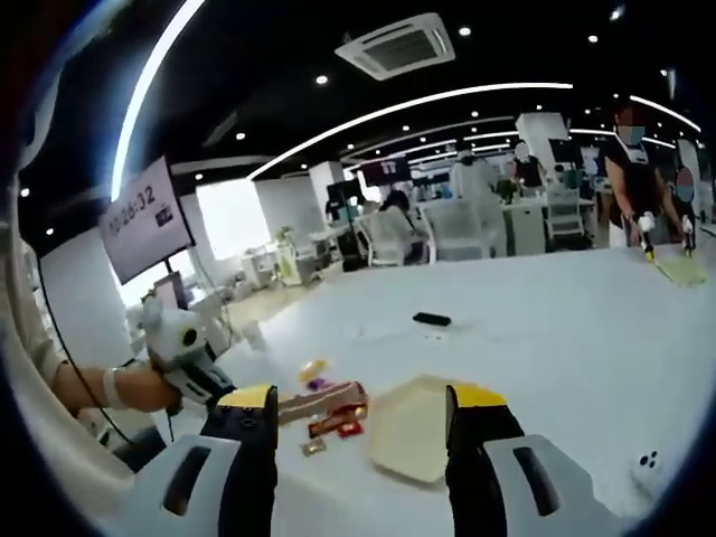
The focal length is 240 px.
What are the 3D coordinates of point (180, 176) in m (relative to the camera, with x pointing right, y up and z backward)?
(-3.473, 1.936, -3.243)

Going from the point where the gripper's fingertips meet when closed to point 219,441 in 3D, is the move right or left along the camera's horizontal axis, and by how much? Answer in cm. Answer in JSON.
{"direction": "left", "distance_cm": 6.0}

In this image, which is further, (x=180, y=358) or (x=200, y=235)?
(x=200, y=235)

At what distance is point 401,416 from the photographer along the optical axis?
1.200 feet

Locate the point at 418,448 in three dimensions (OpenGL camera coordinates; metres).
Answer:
(0.088, -0.266, -0.291)

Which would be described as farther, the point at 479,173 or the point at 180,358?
the point at 479,173

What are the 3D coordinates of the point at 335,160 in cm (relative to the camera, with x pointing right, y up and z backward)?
(-69.5, 299.8, -554.7)

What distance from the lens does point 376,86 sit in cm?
267.2

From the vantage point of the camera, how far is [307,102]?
280.4 centimetres

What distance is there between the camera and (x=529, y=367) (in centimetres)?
36.2

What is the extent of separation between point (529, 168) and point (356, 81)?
299.8 centimetres

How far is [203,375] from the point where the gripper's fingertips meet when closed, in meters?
0.246

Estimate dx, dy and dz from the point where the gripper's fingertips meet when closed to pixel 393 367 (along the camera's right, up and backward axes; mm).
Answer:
(60, -151, -384)

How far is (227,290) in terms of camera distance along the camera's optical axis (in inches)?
168.22

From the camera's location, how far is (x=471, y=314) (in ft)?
2.022

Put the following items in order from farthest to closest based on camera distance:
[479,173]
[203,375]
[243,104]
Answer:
[243,104] > [479,173] > [203,375]

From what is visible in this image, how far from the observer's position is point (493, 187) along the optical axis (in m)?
1.987

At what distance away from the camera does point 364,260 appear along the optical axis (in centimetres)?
450.4

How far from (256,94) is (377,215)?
7.650 ft

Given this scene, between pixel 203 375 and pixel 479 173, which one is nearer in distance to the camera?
pixel 203 375

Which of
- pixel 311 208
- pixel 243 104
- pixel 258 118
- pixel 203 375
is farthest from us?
pixel 311 208

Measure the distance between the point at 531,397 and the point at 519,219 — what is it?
2.574 meters

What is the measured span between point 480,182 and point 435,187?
134.89 inches

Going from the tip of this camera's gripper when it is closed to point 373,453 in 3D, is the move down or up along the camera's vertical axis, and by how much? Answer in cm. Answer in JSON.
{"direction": "down", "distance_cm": 22.7}

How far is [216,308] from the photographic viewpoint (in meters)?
2.185

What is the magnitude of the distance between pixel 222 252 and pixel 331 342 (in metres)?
4.784

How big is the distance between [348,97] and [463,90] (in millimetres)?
1827
